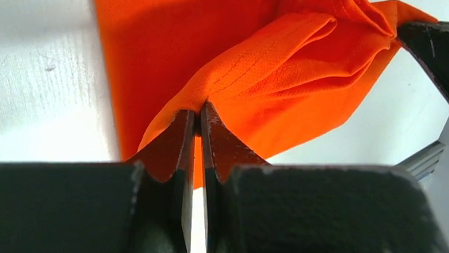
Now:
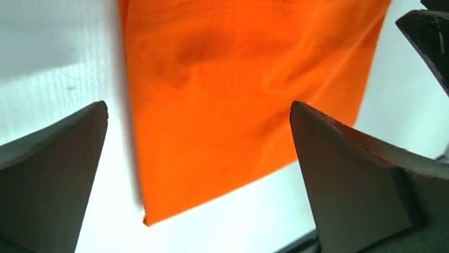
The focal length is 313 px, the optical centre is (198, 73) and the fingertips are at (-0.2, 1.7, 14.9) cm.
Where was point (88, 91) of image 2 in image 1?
[67, 72]
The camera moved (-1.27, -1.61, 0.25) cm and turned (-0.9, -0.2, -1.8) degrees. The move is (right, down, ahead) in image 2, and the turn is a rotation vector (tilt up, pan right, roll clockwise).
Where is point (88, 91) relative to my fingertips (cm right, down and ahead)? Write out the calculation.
In image 1: (67, 72)
Lens distortion: small
With the camera's turn undone = (67, 72) rotated by (0.9, 0.2, 1.8) degrees = (68, 63)
Parallax in y = 63 − 91 = -28 px
Pixels from centre = 63 − 73 = -10 px
Depth = (focal length × move down − pixels from centre × move ahead) / parallax = (313 × (-1.61) − (-10) × 0.25) / (-28) = (-503.93 − (-2.5)) / (-28) = -501.43 / (-28) = 17.9 cm
Right of the camera = (x − centre x) × depth / focal length = (88 − 198) × 17.9 / 313 = -6.3 cm
Down from the camera = (y − centre y) × depth / focal length = (91 − 73) × 17.9 / 313 = 1.0 cm
From the fingertips = (right, down, depth) − fingertips = (-6.3, 1.0, 17.9) − (-0.2, 1.7, 14.9) = (-6.1, -0.7, 3.0) cm
If I closed now, would that point be between the fingertips? no
